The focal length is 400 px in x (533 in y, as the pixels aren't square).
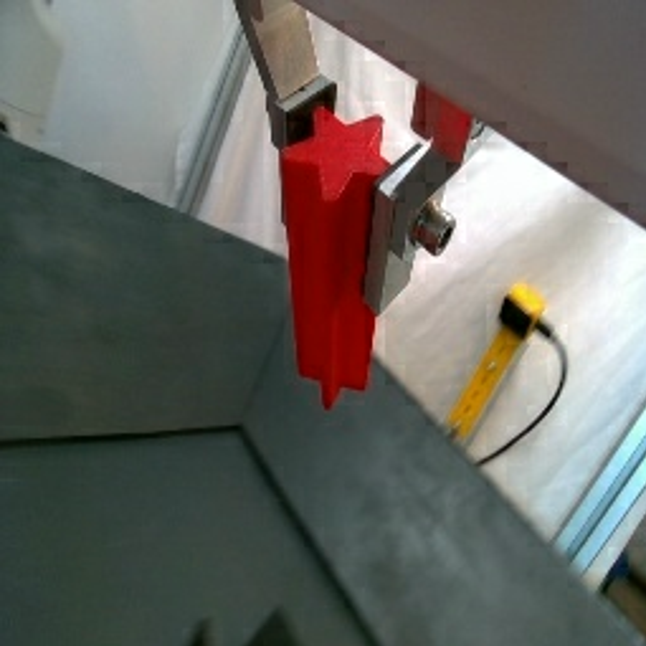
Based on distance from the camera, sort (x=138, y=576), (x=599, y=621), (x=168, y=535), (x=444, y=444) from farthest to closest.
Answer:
1. (x=444, y=444)
2. (x=599, y=621)
3. (x=168, y=535)
4. (x=138, y=576)

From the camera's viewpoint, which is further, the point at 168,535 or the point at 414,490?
the point at 414,490

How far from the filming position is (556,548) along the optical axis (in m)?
0.453

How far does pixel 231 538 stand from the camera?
40.9cm

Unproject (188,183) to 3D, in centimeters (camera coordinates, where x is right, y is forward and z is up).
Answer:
(-33.4, 98.2, 26.0)

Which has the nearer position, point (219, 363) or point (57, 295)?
point (57, 295)

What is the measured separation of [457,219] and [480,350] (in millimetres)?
157

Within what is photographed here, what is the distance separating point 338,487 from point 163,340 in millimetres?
250

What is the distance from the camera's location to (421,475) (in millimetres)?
498

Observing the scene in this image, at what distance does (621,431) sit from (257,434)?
1.526ft

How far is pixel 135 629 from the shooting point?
0.293m

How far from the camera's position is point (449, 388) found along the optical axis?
612mm

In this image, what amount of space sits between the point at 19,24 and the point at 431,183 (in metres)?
0.549

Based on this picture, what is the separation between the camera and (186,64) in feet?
3.024

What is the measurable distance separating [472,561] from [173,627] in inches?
12.51

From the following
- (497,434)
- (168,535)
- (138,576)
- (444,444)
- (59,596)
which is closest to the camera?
(59,596)

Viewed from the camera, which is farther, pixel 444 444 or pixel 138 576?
pixel 444 444

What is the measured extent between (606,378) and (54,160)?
667 millimetres

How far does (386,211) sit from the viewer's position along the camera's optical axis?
11.1 centimetres

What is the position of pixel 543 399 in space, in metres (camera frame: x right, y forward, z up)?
(0.309, 0.557, -0.080)

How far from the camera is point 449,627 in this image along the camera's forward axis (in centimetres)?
41.3

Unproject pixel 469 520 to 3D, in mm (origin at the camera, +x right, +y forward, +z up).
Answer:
(174, 467, -175)

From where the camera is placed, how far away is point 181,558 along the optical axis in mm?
358
